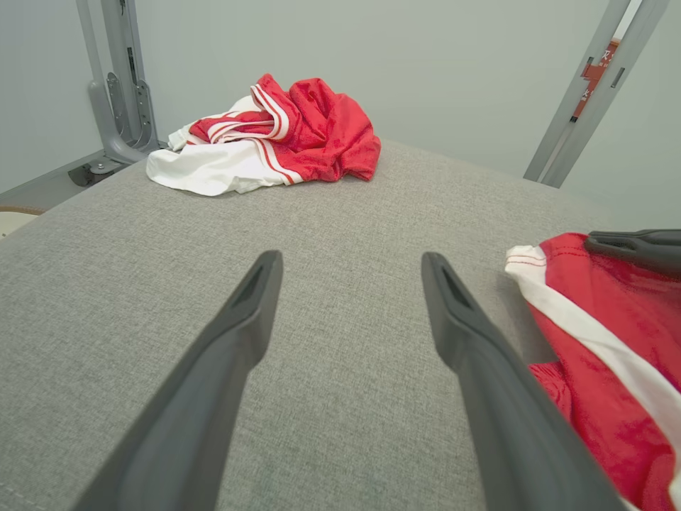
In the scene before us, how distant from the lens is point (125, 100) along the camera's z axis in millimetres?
868

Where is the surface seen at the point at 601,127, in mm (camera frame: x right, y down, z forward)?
(501, -246, 637)

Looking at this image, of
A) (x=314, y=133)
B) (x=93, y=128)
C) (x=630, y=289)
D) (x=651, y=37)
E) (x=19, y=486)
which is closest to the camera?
(x=19, y=486)

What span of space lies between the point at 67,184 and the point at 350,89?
2.354 feet

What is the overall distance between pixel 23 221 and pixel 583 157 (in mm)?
1049

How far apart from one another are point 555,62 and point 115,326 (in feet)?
2.552

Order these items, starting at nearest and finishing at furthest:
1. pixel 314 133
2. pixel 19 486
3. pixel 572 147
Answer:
pixel 19 486 < pixel 314 133 < pixel 572 147

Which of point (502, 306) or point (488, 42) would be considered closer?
point (502, 306)

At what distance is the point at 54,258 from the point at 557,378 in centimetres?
32.2

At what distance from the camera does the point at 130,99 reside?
34.73 inches

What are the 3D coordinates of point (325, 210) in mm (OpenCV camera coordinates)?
(-12, -41, 307)

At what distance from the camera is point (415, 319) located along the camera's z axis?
0.754 ft

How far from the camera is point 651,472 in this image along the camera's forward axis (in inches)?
5.61

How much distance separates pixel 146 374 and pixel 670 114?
86.9 centimetres

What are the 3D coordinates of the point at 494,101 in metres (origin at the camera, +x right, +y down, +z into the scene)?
(0.312, -0.310, 0.677)

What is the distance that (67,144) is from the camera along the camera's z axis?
0.778 m

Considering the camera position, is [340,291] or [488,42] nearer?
[340,291]

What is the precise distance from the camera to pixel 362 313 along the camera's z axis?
23.0 centimetres

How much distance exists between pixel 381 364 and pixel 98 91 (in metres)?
0.950

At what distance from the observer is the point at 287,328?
0.216m

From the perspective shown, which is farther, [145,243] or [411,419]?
[145,243]

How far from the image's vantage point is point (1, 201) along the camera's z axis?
0.685m

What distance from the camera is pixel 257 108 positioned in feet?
1.251
